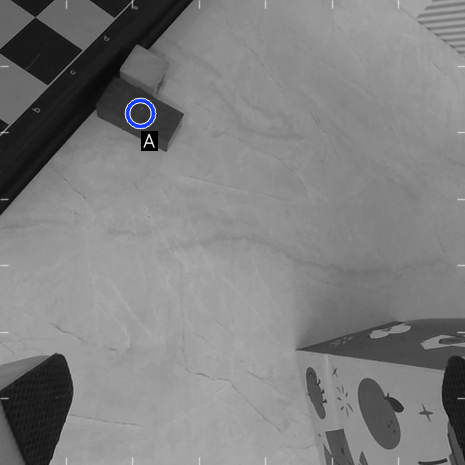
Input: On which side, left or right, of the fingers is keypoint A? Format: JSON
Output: {"value": "left"}
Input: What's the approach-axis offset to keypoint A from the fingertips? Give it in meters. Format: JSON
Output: {"value_m": 0.255}
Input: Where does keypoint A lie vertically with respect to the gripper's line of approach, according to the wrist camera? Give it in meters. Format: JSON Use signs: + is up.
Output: {"up_m": 0.024}
